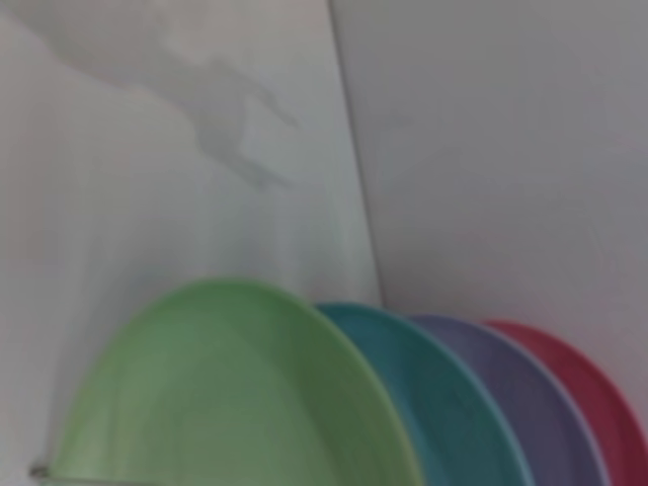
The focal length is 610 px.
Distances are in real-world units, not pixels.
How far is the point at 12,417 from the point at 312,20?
0.459 metres

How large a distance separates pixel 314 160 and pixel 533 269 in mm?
201

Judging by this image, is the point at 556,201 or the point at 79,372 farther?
the point at 556,201

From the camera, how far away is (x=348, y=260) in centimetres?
52.1

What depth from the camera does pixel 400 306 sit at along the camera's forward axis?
0.531 metres

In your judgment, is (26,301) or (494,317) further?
(494,317)

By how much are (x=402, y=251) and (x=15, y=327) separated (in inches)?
12.72

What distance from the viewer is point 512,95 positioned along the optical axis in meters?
0.489

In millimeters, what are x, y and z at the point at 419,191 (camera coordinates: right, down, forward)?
(77, -46, 534)

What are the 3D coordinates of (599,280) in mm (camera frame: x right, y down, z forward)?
(184, 25, 424)

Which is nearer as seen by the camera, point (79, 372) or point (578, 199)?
point (79, 372)

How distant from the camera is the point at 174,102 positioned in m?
0.420

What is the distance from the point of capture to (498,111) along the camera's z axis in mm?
495

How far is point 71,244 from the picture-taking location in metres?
0.329

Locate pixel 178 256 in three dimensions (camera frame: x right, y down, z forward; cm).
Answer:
(-9.4, 0.8, 38.0)

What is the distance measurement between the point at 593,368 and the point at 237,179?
0.278m

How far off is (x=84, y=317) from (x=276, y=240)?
16.6cm

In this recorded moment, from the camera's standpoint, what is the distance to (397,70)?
0.572 meters

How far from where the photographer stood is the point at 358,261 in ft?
1.749

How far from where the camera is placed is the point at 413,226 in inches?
20.98

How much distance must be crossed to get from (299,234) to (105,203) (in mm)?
164
